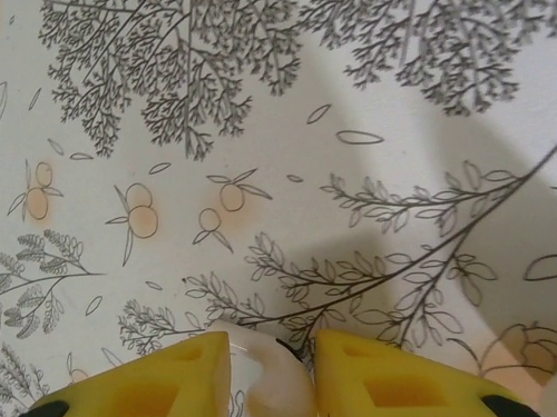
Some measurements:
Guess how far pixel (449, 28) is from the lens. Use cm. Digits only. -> 7.3
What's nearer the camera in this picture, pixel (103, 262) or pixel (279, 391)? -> pixel (279, 391)
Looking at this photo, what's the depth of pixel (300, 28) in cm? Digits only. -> 8.6
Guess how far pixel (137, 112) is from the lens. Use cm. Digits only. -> 11.1
